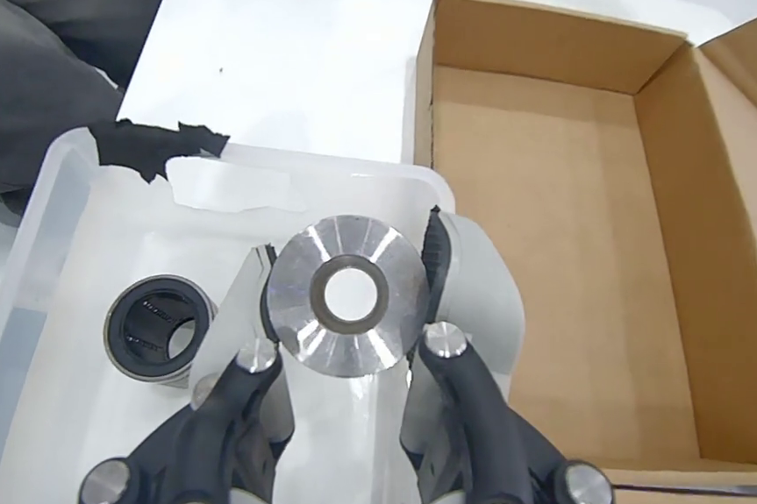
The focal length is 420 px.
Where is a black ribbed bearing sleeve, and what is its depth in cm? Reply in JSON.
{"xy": [159, 327], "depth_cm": 23.8}
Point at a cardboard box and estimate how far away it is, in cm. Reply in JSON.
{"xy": [564, 259], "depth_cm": 30.4}
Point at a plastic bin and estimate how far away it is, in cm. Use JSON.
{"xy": [39, 195], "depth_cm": 18.6}
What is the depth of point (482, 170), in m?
0.33
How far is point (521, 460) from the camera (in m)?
0.07
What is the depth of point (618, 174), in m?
0.34
